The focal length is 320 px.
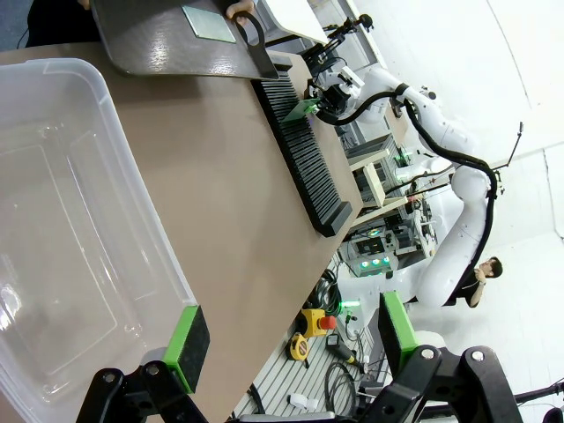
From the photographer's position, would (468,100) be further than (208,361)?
Yes

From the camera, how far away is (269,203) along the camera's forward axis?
0.648 m

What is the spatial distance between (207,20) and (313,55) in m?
1.858

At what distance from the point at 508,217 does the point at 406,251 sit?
55.12 inches

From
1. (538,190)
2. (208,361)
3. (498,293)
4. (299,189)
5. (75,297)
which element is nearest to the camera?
(75,297)

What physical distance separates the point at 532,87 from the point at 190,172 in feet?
11.561

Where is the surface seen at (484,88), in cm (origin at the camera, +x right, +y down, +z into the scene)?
(205.5, -129.7, 260.7)

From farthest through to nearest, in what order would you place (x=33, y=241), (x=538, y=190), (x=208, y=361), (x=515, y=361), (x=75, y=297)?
(x=538, y=190), (x=515, y=361), (x=208, y=361), (x=75, y=297), (x=33, y=241)

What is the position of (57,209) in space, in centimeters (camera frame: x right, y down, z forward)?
(-24.8, -0.8, 29.4)

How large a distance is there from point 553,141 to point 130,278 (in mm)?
3825

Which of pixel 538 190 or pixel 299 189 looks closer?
pixel 299 189

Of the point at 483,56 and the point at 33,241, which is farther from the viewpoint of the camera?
the point at 483,56

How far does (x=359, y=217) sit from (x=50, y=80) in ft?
7.764

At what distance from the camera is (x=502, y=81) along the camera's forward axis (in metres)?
2.486

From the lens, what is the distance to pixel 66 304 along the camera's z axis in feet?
0.911

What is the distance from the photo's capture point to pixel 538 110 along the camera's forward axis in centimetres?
241.0

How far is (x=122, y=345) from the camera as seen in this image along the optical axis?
32.1 cm

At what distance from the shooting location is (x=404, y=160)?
269.8cm

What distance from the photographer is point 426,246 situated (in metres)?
2.722

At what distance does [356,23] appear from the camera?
6.371 ft

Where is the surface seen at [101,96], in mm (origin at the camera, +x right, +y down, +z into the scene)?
(-182, -121, 272)

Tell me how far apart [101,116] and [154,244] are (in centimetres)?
14.4

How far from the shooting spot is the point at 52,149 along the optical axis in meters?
0.298
